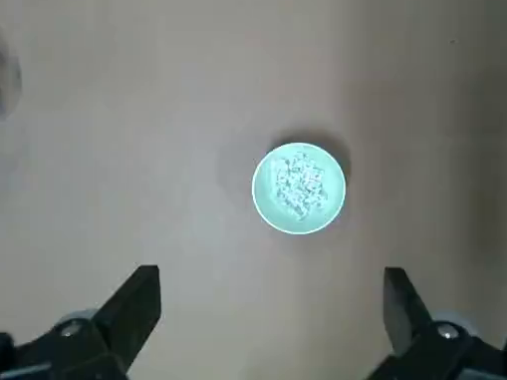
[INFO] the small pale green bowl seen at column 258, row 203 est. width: 13.8 cm
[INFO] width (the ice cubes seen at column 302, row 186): 7.5 cm
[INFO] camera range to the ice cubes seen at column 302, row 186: 59.6 cm
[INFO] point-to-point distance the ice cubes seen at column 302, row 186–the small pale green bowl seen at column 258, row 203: 7.4 cm
